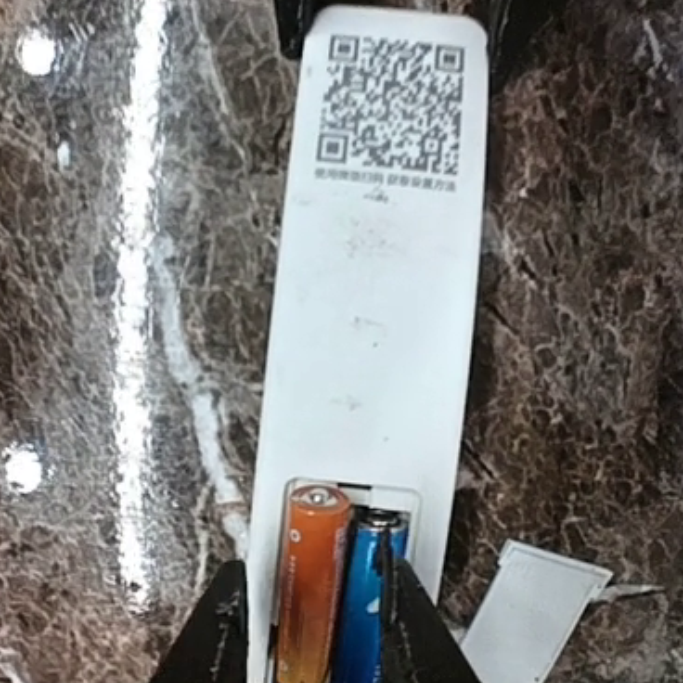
If this photo were rotated 180 degrees, which would then sit nearer the top edge, the orange-red battery near (318, 507) or the blue battery near (359, 633)?
=> The blue battery
If the photo were rotated 90 degrees clockwise, which would be further right: the blue battery near (359, 633) or the orange-red battery near (318, 507)?
=> The orange-red battery
